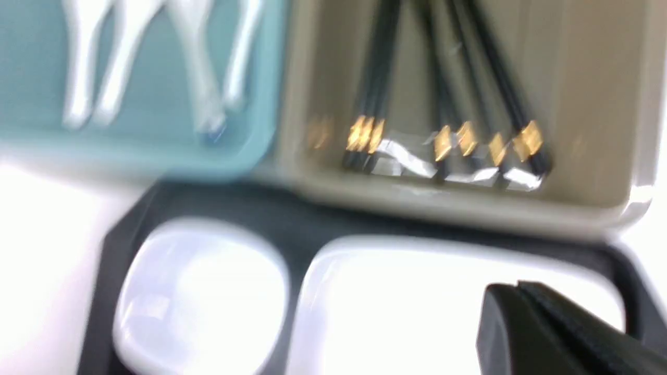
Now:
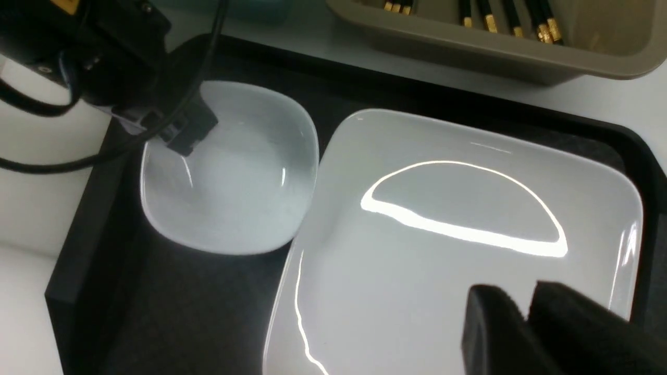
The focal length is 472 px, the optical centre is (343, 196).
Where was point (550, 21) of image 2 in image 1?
[528, 128]
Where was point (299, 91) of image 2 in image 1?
[272, 222]
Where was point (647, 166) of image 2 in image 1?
[633, 285]
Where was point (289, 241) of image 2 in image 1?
out of view
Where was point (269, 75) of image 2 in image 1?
[240, 207]
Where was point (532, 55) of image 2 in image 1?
[501, 221]
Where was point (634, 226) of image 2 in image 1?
hidden
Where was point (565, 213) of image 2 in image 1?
hidden
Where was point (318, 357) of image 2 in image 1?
out of view
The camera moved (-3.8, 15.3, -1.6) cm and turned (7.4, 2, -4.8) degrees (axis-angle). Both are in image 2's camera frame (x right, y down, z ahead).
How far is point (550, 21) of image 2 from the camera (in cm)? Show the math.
In image 1: (528, 128)
Lens distortion: small
Corrected for the turn = (528, 128) rotated by (-7.4, -2, 4.8) degrees = (510, 204)
Disparity in y = 204 - 21 = 183 px
Pixels from centre = 204 - 196 = 8 px
Depth = (focal length * move down - pixels from centre * move ahead) / disparity = (472 * 15.3 - 8 * (-1.6)) / 183 = (7221.6 - (-12.8)) / 183 = 7234.4 / 183 = 39.5 cm
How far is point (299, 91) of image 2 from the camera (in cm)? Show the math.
In image 1: (272, 222)
Lens distortion: small
Corrected for the turn = (272, 222) rotated by (-7.4, -2, 4.8) degrees = (249, 277)
Disparity in y = 277 - 91 = 186 px
Pixels from centre = 277 - 196 = 81 px
Depth = (focal length * move down - pixels from centre * move ahead) / disparity = (472 * 15.3 - 81 * (-1.6)) / 186 = (7221.6 - (-129.6)) / 186 = 7351.2 / 186 = 39.5 cm
